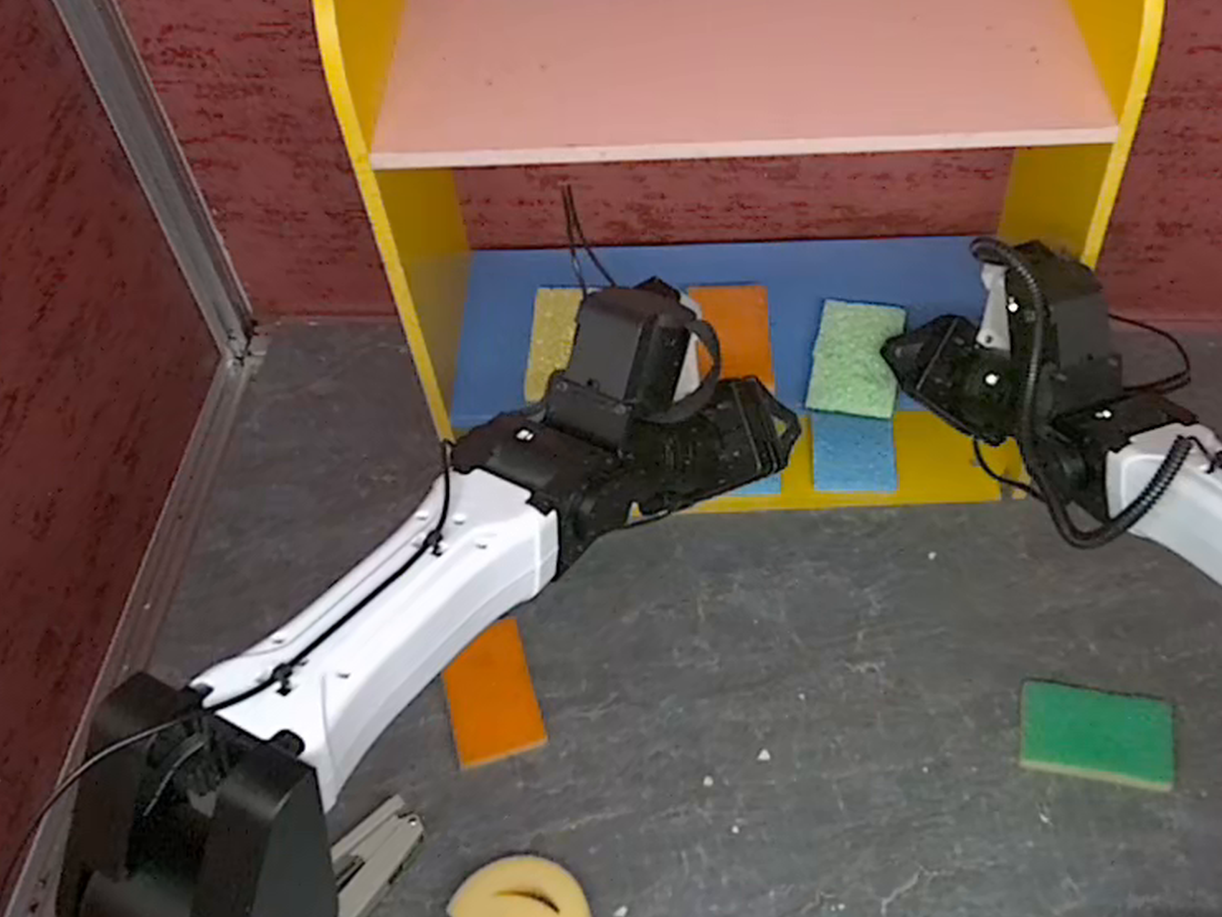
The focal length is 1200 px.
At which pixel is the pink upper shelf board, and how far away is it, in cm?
(805, 63), 83.4 cm
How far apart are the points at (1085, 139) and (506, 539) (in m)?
0.472
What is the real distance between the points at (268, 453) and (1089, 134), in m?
0.795
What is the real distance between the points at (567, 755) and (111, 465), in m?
0.490
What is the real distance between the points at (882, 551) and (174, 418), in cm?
70.4
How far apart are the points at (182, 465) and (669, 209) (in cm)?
54.3
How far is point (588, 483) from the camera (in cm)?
61.6
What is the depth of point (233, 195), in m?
1.157
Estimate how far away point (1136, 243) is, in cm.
118.8
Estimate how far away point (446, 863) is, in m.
0.880
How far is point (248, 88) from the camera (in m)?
1.066
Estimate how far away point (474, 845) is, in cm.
89.2
